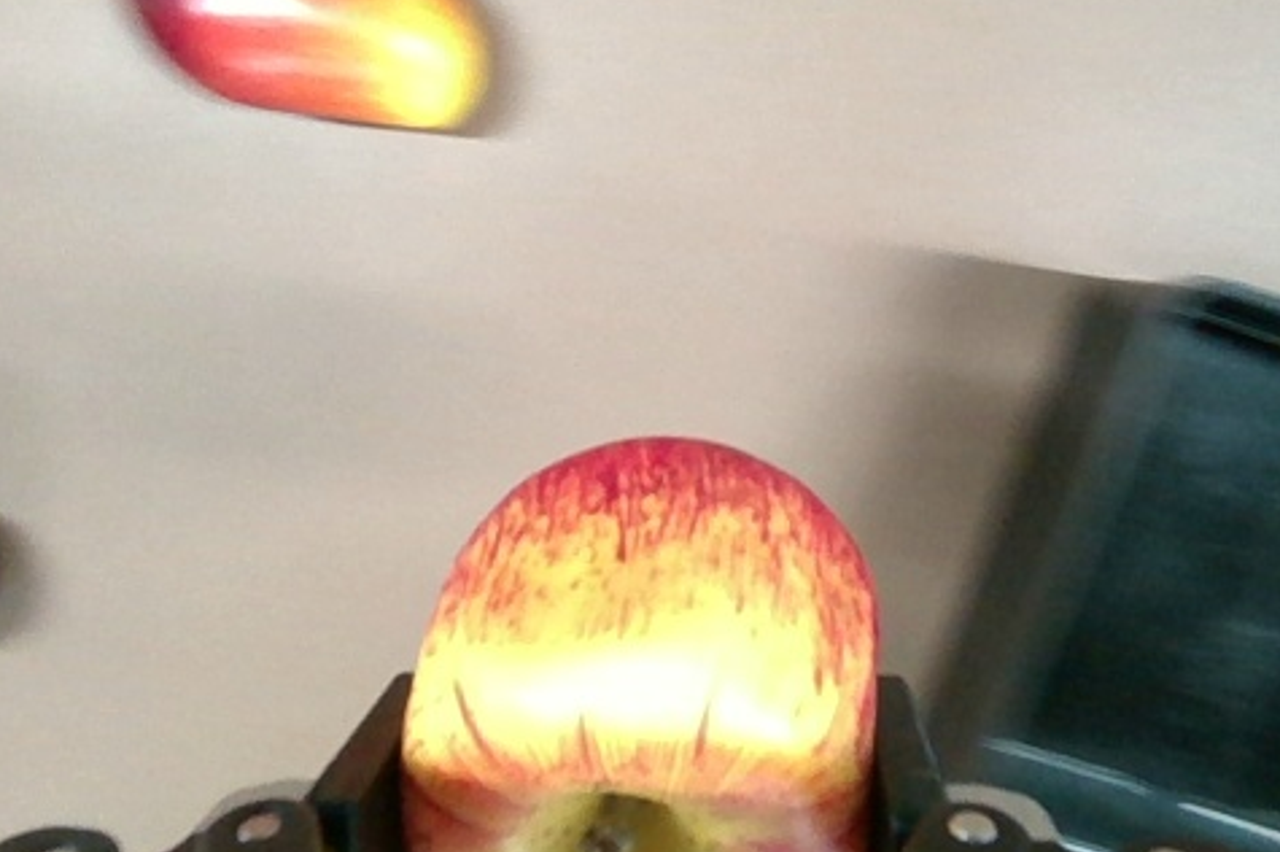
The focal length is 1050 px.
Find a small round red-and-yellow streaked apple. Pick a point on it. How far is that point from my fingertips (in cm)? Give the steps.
Where the fingertips would meet: at (646, 757), depth ≈ 16.4 cm
Small round red-and-yellow streaked apple: at (640, 721), depth ≈ 11.7 cm
Ahead = object depth - fingertip depth = 11.7 - 16.4 = -4.7 cm
Right of the fingertips ≈ 0.2 cm
Down from the fingertips ≈ -2.2 cm
Distance = √(ahead² + right² + down²) = √((-4.7)² + 0.2² + (-2.2)²) = 5.2 cm
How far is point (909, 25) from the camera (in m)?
0.366
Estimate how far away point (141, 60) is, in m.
0.384
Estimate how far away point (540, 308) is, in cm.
39.3
